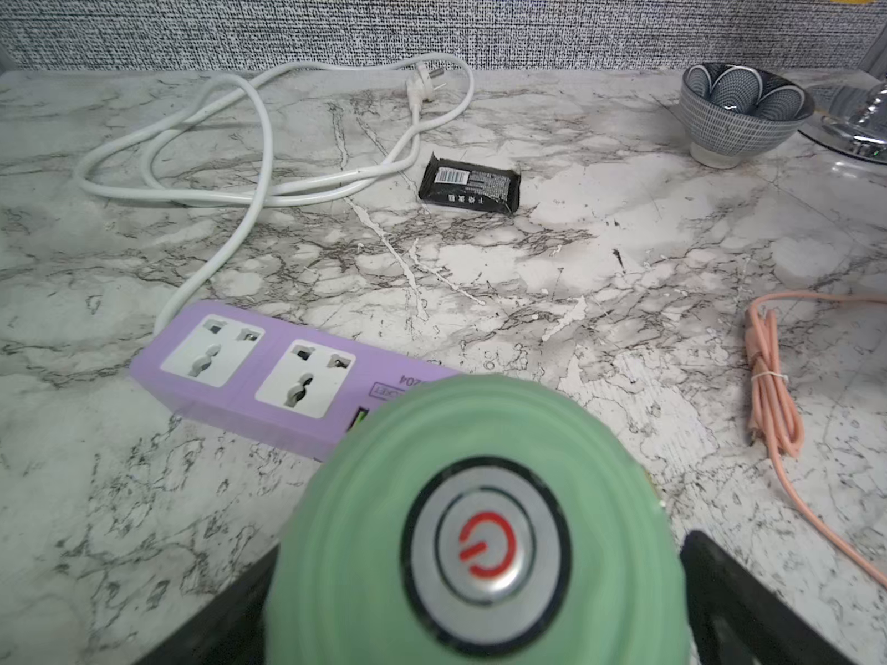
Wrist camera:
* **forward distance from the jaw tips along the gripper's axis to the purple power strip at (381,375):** 8.3 centimeters
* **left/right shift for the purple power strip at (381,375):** left: 4.8 centimeters
